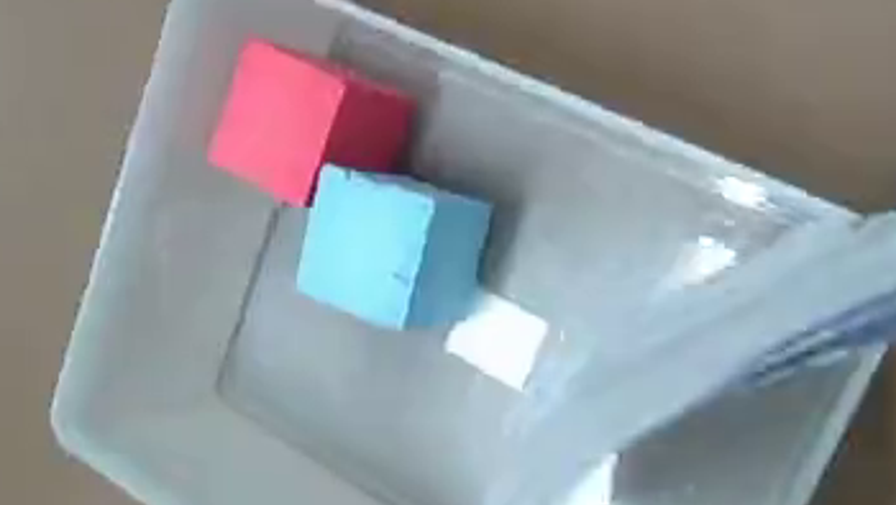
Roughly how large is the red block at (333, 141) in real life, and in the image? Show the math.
Physical size: about 8.3 cm
Opposite edges: (226, 105), (396, 163)
Size in the image = sqrt((396 - 226)^2 + (163 - 105)^2) = 180 px
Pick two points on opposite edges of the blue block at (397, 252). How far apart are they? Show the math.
Physical size: about 8.0 cm
Opposite edges: (307, 235), (477, 268)
Size in the image = sqrt((477 - 307)^2 + (268 - 235)^2) = 173 px
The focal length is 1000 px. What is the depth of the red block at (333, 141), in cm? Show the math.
Depth = focal length * physical size / size in the image = 1000 * 8.3 / 180 = 46.1 cm
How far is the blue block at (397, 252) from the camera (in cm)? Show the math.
Depth = focal length * physical size / size in the image = 1000 * 8.0 / 173 = 46.2 cm
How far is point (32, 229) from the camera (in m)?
0.611
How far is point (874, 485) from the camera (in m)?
0.412
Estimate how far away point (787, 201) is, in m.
0.337
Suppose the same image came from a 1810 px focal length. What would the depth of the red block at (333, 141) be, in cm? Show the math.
Depth = focal length * physical size / size in the image = 1810 * 8.3 / 180 = 83.5 cm
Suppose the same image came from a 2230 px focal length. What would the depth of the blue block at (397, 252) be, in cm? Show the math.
Depth = focal length * physical size / size in the image = 2230 * 8.0 / 173 = 103.1 cm
